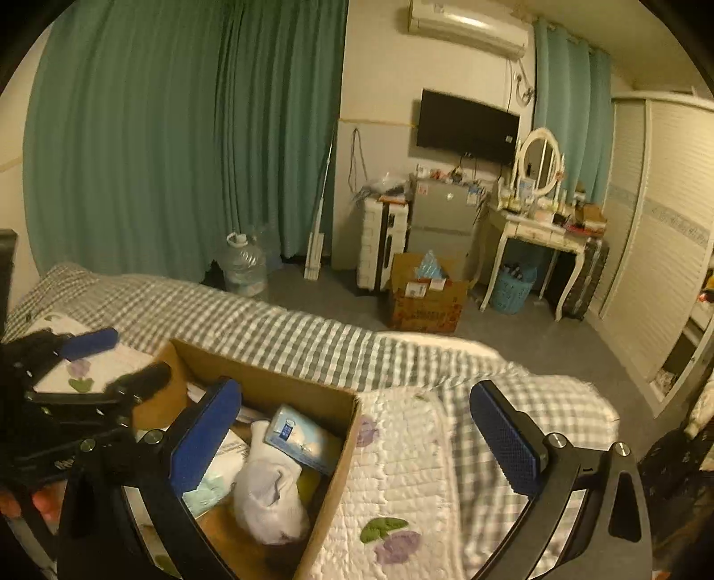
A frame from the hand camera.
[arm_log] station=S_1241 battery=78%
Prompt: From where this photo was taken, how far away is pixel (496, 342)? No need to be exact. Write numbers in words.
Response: one hundred fifty centimetres

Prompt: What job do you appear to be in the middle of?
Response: I seem to be packing things into, or taking them out of, a cardboard box on the bed.

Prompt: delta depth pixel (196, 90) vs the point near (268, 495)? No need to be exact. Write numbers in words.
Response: one hundred three centimetres

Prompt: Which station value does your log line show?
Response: S_1241

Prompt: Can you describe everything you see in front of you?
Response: I'm looking over a bed with a checked cover and a white quilted floral sheet, where an open cardboard box holds a white bundled cloth, a light blue packet and other items. Beyond it are teal curtains, a white suitcase, a small fridge and a wall-mounted TV with an air conditioner above. On the right are a white dressing table with an oval mirror and a wardrobe with sliding doors.

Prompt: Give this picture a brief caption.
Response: Grippers and an open box on a bed

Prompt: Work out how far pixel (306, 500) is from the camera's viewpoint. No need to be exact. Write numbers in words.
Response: twenty-one centimetres

